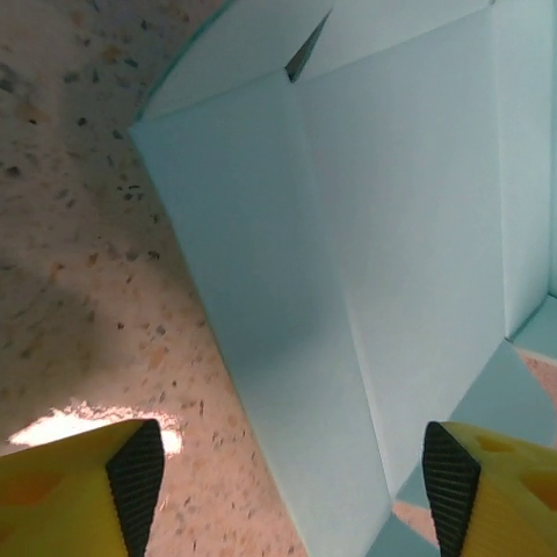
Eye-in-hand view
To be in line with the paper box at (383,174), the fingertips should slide 2.6 cm right.
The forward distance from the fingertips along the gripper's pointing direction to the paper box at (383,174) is 6.4 cm.
